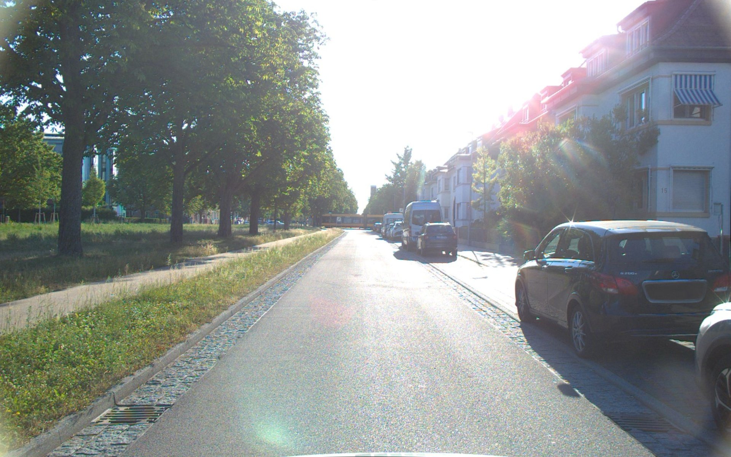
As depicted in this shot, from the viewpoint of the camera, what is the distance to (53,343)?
6.23m

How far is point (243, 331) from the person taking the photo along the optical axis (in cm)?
872

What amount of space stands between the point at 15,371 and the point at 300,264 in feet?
55.5

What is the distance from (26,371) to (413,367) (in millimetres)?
3682

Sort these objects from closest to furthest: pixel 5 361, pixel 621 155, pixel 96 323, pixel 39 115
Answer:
pixel 5 361 → pixel 96 323 → pixel 39 115 → pixel 621 155

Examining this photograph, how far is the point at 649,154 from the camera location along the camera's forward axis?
858 inches

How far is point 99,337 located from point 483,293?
9.05 metres

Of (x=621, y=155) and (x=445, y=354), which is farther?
(x=621, y=155)

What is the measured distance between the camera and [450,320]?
992cm

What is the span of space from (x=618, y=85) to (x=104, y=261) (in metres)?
19.6

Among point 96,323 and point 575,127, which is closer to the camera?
point 96,323

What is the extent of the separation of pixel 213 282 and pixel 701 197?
672 inches

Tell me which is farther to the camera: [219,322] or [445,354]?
[219,322]

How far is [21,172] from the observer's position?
183 feet

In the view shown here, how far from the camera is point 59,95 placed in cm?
1662

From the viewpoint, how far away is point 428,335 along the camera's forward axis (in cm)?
843

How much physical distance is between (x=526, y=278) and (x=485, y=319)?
965 millimetres

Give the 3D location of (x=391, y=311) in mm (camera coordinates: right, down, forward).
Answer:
(356, 1434, 10701)

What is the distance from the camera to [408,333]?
8.65 m

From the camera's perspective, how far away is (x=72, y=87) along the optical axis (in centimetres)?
1631

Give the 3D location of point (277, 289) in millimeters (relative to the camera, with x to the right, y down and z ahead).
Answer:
(-2203, 1433, 14362)

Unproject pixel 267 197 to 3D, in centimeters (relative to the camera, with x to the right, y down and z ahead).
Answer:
(-803, -203, 4753)

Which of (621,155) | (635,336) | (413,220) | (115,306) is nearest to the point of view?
(635,336)
